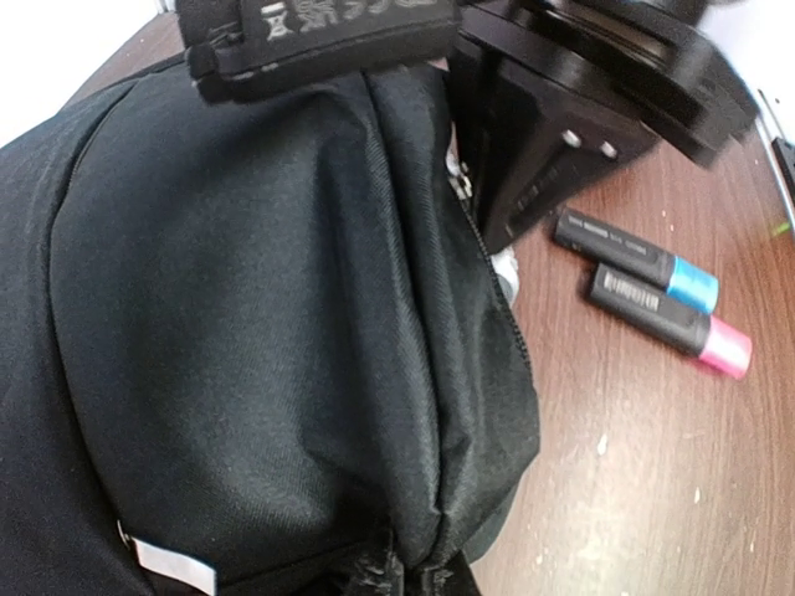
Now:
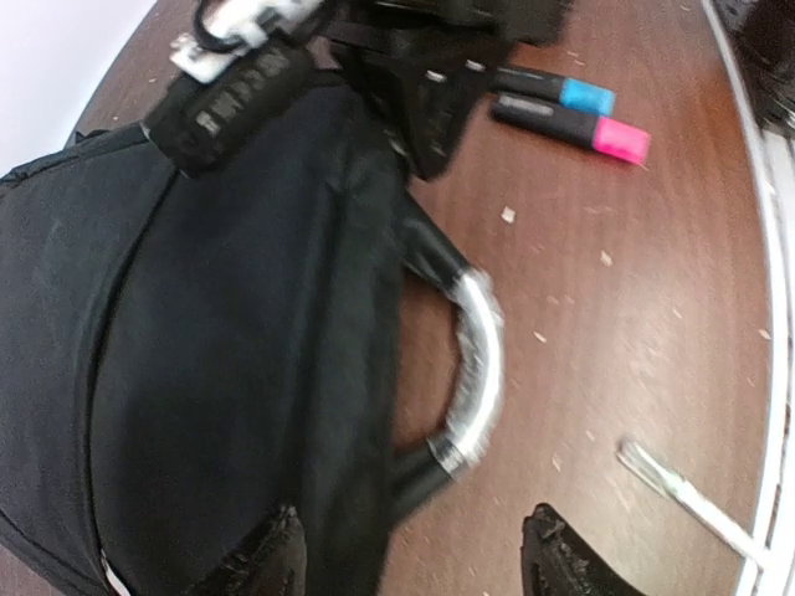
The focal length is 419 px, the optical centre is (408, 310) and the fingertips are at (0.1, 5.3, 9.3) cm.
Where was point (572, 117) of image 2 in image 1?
[680, 315]
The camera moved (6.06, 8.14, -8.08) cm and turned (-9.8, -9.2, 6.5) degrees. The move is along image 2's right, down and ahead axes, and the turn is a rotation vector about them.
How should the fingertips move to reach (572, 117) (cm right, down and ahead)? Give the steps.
Same point in image 1: (680, 315)
Lens distortion: too large to triangulate
Depth ~ 23.9 cm
Right of the camera ~ 10.7 cm
Down from the camera ~ -12.6 cm
Offset = (right, down, depth) - fingertips = (10.7, -12.6, 23.9) - (0.1, 5.3, 9.3) = (10.6, -17.9, 14.6) cm
If I closed now, would that point be between the fingertips? no
